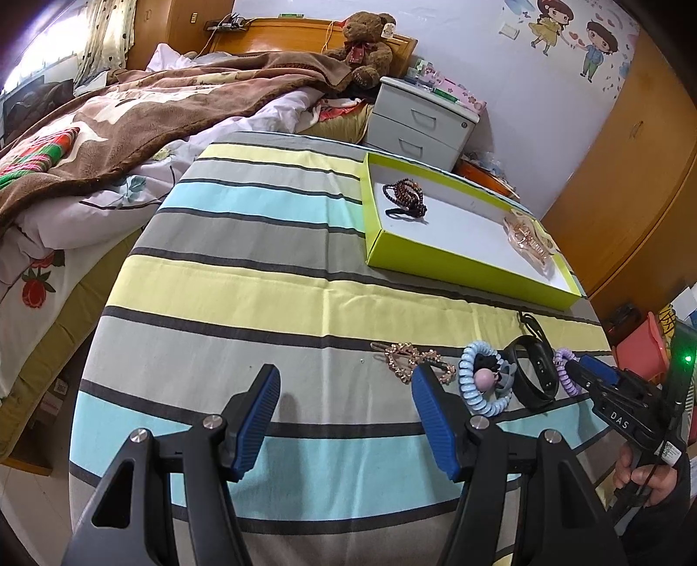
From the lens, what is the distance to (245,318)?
0.150 m

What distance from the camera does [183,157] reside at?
0.350 meters

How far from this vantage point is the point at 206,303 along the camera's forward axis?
0.148 meters

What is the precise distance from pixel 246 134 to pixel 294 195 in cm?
17.4

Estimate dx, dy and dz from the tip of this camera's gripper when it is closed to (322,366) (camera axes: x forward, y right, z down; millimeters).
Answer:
(15, -12, 3)

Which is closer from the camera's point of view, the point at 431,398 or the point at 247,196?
the point at 431,398

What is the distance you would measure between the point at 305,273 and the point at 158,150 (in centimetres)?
40.6

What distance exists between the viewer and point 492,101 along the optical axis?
36.40 inches

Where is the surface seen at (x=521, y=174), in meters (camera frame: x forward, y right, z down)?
(1.111, 0.964, -0.684)

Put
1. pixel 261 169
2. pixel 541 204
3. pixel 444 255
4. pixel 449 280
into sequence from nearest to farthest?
pixel 444 255 < pixel 449 280 < pixel 261 169 < pixel 541 204

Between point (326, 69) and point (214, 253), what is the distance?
1.090m

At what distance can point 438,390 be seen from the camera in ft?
0.306

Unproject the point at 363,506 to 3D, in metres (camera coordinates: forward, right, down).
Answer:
(0.104, 0.009, 0.103)

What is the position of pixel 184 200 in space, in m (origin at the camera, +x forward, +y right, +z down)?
(0.195, -0.141, -0.087)

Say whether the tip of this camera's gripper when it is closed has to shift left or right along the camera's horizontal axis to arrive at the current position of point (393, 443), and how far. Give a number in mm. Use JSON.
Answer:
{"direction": "right", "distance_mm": 26}

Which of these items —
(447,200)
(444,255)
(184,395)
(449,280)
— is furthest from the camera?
(447,200)

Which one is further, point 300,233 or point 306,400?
point 300,233

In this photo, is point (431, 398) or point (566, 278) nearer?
point (431, 398)

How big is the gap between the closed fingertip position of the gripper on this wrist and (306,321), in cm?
4.3

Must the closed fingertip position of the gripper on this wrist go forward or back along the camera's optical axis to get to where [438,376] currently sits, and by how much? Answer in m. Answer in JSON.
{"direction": "forward", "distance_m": 0.030}

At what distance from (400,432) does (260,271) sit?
0.133m

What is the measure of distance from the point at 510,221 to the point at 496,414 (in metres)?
0.267

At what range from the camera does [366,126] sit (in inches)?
36.32

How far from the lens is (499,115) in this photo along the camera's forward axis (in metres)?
0.963

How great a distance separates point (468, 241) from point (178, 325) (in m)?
0.277

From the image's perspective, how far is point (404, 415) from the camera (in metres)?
0.140

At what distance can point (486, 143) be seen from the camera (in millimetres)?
1093
